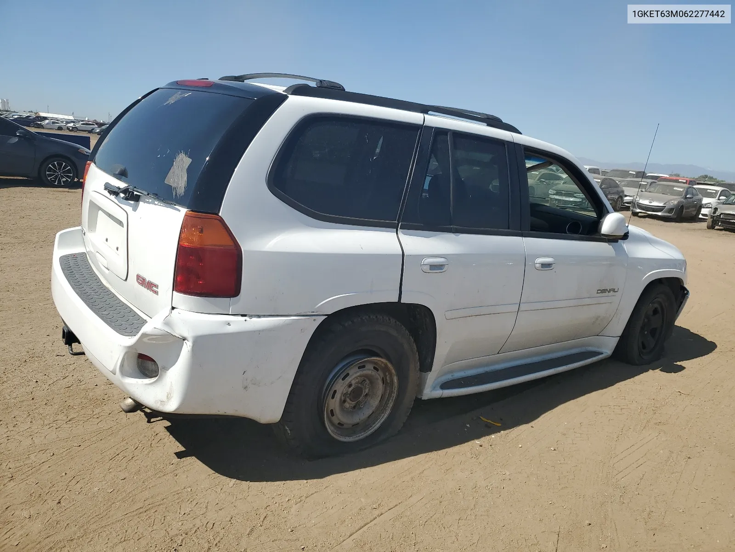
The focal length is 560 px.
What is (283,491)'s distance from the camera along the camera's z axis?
2.87 m

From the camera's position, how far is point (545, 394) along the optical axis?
4.39 meters

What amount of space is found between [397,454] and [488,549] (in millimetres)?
821

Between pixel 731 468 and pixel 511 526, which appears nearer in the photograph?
pixel 511 526

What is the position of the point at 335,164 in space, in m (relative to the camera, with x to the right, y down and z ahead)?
(-0.17, -0.58, 2.91)

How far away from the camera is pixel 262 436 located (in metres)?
3.37

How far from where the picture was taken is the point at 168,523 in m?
2.56

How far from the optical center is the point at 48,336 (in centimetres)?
441

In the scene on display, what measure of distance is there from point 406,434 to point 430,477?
0.47 meters

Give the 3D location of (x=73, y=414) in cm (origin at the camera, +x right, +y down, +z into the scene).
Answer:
(-177, 83, 337)

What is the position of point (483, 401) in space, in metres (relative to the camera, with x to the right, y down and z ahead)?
(0.86, 0.93, 4.16)

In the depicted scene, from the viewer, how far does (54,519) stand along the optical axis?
2.52 m

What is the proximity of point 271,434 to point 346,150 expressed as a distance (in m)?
1.75

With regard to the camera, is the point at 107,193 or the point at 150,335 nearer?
the point at 150,335

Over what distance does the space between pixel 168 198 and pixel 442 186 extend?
158cm

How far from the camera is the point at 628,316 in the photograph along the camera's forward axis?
15.8ft

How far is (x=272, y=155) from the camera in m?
2.67

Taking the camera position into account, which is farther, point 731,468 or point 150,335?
point 731,468

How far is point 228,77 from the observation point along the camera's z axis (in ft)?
11.6

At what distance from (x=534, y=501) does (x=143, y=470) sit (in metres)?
2.08

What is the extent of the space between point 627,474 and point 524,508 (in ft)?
2.77
